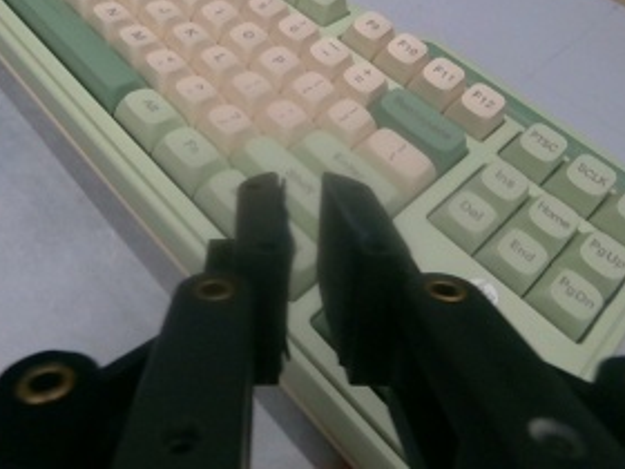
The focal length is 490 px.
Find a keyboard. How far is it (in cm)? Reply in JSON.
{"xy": [199, 59], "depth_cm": 19.0}
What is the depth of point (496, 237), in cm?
15.8
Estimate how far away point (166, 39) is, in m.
0.20
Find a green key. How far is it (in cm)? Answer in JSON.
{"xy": [99, 68], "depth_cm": 18.0}
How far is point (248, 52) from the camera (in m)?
0.20
